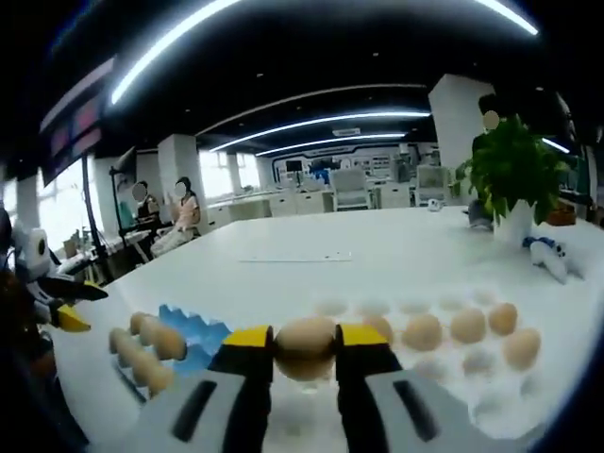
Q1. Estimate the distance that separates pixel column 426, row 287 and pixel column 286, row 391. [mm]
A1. 270 mm

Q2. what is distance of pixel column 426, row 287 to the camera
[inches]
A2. 11.0 in

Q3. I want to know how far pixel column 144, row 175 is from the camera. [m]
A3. 3.540 m

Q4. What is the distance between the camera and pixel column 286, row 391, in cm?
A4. 12.4 cm

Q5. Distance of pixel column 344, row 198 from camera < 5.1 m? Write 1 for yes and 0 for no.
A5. 1

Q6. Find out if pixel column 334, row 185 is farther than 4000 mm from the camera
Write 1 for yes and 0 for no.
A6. 0

